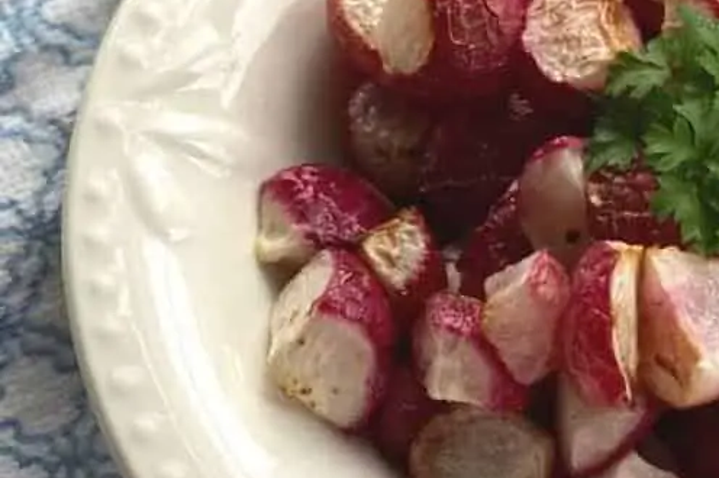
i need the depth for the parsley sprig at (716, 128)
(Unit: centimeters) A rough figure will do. Approx. 47 centimeters
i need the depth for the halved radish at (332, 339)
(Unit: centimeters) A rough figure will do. Approx. 47 centimeters
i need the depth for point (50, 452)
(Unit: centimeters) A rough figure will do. Approx. 51 centimeters
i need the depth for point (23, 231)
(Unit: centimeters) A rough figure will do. Approx. 52 centimeters
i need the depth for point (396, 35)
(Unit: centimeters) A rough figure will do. Approx. 48 centimeters
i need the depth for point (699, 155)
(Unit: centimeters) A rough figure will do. Approx. 47 centimeters
